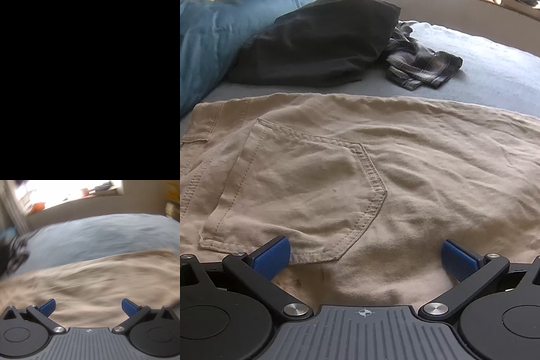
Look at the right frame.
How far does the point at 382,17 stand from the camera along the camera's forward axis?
33.7 cm

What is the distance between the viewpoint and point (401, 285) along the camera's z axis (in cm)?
12.8

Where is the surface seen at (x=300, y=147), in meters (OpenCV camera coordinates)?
(-0.053, -0.029, 0.209)

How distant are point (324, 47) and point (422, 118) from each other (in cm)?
21.6

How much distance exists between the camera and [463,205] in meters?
0.159

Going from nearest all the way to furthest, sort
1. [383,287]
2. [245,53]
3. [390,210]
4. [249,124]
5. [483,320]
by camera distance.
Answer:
1. [483,320]
2. [383,287]
3. [390,210]
4. [249,124]
5. [245,53]

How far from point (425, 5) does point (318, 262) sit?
1462mm

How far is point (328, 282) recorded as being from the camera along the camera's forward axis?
0.426 feet

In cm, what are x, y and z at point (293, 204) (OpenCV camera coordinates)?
(-5.0, 1.8, 17.5)

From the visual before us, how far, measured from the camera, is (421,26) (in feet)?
2.010

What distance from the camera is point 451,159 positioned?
20.0 centimetres

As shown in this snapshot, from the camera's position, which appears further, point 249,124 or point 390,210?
point 249,124

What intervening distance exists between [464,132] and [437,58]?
211 millimetres

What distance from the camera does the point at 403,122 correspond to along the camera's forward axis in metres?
0.237

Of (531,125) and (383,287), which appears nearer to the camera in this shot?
(383,287)

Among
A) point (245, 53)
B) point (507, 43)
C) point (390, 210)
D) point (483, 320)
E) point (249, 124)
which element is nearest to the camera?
point (483, 320)

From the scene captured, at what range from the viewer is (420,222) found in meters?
0.152

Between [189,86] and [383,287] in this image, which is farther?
[189,86]

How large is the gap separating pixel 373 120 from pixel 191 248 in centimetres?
20.1

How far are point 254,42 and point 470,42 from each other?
540mm

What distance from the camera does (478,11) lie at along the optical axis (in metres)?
0.983

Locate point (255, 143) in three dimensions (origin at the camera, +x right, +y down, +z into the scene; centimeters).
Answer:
(-9.2, -3.3, 19.4)

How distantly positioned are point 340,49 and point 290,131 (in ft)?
0.665
